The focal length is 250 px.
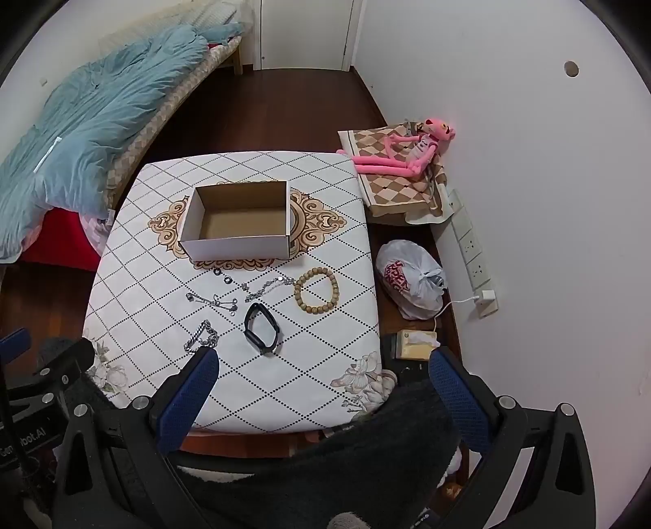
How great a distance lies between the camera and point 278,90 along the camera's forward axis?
60.19 inches

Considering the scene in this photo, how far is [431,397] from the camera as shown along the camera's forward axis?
0.312 metres

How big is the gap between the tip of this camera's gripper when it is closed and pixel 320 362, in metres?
0.249

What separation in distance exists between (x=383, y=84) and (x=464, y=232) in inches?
47.18

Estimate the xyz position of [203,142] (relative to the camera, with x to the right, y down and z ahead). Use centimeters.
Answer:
(-69.4, -77.7, 118.1)

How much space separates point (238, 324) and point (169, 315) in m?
0.128

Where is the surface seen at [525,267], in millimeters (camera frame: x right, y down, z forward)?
(504, -23, 477)

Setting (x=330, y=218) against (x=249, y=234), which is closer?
(x=249, y=234)

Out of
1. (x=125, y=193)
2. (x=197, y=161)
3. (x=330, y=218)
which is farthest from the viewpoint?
(x=125, y=193)

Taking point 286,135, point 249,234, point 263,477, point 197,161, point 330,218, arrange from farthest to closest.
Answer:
point 286,135
point 197,161
point 330,218
point 249,234
point 263,477

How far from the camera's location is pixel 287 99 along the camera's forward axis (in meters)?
1.460

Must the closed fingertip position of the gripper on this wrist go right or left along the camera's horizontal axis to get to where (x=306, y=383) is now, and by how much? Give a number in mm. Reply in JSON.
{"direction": "left", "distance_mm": 26}

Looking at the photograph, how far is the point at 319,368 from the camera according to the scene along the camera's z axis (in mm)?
357

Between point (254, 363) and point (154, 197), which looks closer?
point (254, 363)

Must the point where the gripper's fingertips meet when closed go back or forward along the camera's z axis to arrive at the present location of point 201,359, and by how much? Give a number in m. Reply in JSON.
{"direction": "back", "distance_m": 0.038}

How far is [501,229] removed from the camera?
55.8 centimetres

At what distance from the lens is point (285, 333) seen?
375 millimetres

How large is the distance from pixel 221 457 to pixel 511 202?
2.811 ft

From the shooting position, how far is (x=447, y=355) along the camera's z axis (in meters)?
0.094

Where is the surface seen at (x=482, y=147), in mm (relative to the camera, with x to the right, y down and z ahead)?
(480, -392, 573)

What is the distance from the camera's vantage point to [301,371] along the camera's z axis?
35.3cm

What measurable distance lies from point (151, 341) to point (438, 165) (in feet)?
3.299

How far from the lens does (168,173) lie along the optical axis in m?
0.496

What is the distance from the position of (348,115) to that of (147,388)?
5.729 ft

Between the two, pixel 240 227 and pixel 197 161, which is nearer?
pixel 240 227

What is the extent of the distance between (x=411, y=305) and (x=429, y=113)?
0.793m

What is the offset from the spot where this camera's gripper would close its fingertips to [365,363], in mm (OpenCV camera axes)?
(64, 97, 235)
